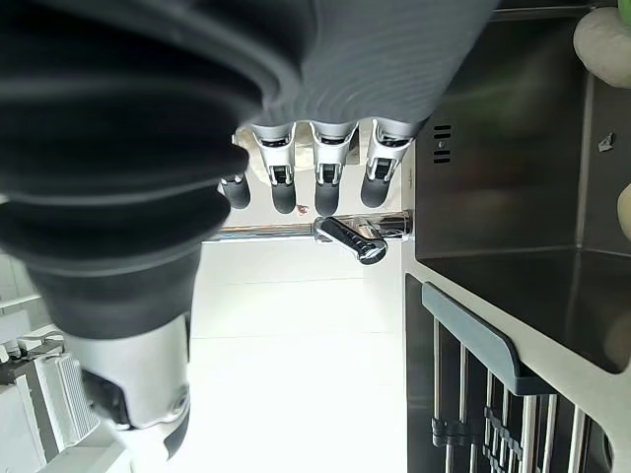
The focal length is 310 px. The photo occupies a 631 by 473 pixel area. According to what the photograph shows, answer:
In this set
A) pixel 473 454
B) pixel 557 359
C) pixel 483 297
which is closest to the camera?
pixel 557 359

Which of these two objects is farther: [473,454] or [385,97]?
[473,454]

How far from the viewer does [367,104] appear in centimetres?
8.7

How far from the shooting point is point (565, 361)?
14.4cm

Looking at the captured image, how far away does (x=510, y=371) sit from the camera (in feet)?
0.607

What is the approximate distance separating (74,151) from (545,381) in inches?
9.04

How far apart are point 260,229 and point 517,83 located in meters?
0.335

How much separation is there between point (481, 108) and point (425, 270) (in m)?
0.188

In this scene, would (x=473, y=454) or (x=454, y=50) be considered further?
(x=473, y=454)

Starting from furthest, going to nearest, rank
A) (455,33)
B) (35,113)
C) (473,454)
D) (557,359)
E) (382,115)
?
(473,454) > (557,359) > (382,115) > (455,33) > (35,113)

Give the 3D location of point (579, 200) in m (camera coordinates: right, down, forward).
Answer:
(0.315, -0.060, 0.349)

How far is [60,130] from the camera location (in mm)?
40

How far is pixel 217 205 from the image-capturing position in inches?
2.38

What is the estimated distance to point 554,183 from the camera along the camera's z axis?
13.72 inches

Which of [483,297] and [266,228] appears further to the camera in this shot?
[266,228]

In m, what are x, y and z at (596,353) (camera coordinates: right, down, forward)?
(0.130, 0.044, 0.134)

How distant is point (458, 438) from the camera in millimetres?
382

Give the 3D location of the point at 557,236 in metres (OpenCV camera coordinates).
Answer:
(0.298, -0.020, 0.359)

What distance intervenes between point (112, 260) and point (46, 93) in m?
0.023

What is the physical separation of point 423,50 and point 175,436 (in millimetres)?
101

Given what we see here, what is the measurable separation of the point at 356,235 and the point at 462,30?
0.291 metres

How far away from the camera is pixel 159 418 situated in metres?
0.066

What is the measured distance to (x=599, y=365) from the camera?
12.6 cm
